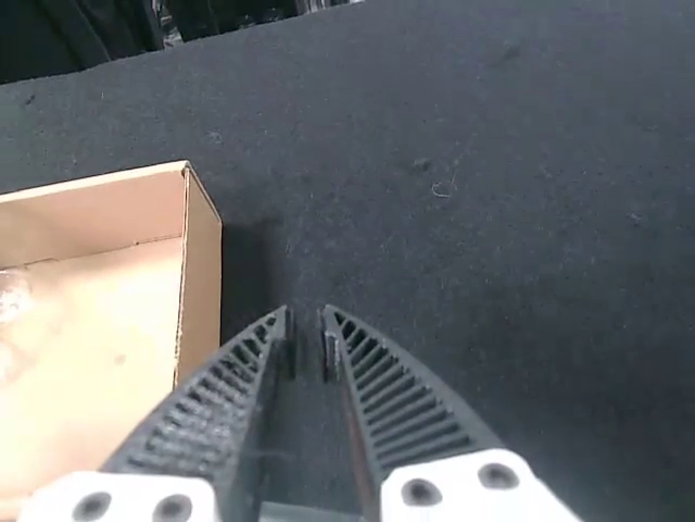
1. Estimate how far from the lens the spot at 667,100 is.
271mm
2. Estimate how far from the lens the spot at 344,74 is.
321mm
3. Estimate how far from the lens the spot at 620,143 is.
261mm
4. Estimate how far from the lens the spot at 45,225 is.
249mm
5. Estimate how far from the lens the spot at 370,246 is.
251mm
